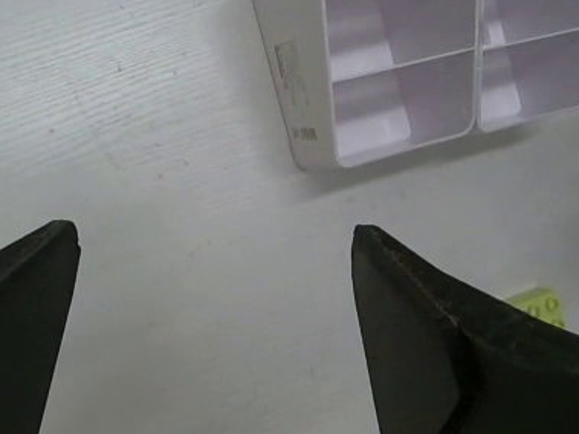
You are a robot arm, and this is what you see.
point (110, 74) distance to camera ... 0.372 m
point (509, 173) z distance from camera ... 0.467 m
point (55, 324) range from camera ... 0.132 m
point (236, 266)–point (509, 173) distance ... 0.222 m
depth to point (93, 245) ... 0.372 m
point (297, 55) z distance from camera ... 0.351 m
